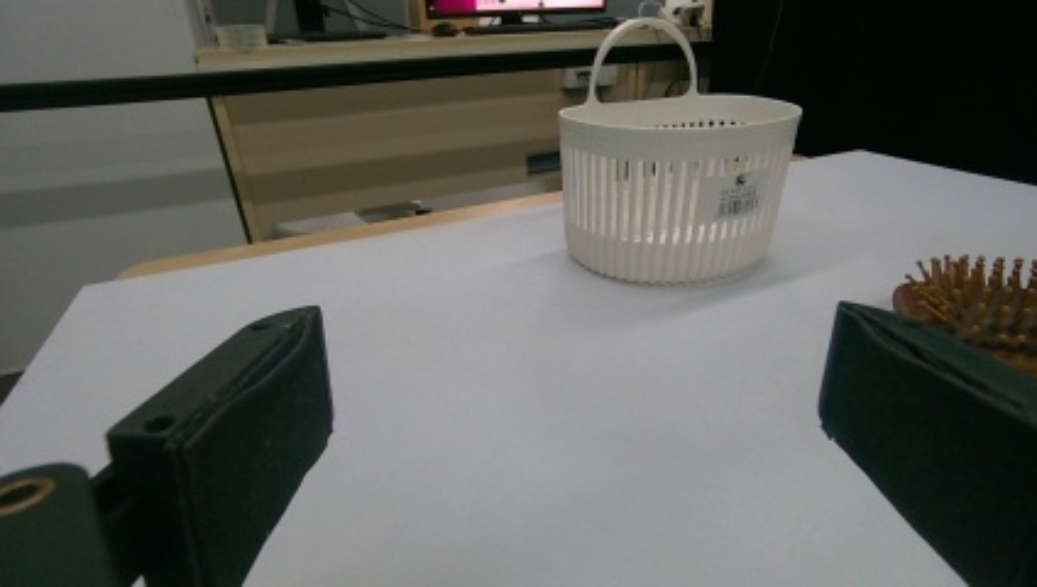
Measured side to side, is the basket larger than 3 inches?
Yep
